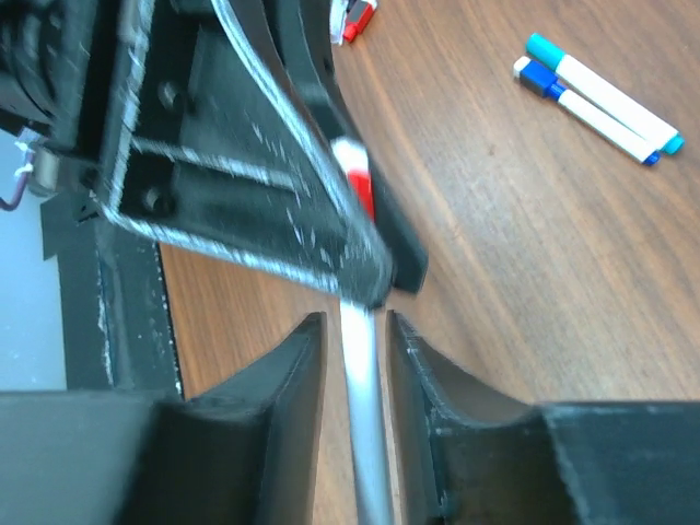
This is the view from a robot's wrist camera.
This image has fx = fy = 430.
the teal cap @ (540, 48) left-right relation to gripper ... Right
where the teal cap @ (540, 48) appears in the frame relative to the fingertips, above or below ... Above
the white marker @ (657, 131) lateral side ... Right
